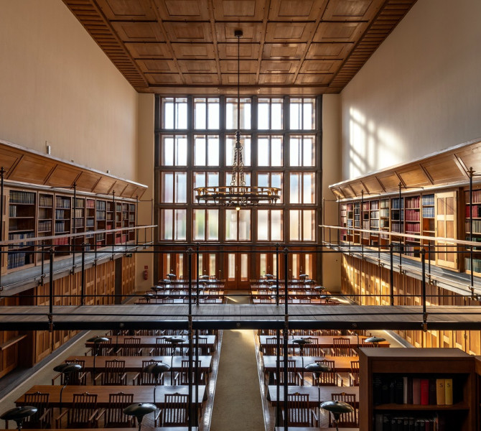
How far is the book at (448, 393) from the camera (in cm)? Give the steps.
Opposite edges: (448, 378), (448, 405)
Actual size ≈ 27.0 cm
Apparent size = 405 − 378 = 27 px
Focal length ≈ 360 px
Depth = focal length × actual size ÷ apparent size = 360 × 27.0 ÷ 27 = 360.0 cm
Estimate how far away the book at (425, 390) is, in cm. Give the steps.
Opposite edges: (424, 379), (424, 405)
Actual size ≈ 26.7 cm
Apparent size = 405 − 379 = 26 px
Depth = focal length × actual size ÷ apparent size = 360 × 26.7 ÷ 26 = 369.7 cm
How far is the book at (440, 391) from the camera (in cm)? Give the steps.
Opposite edges: (440, 378), (440, 405)
Actual size ≈ 27.0 cm
Apparent size = 405 − 378 = 27 px
Depth = focal length × actual size ÷ apparent size = 360 × 27.0 ÷ 27 = 360.0 cm
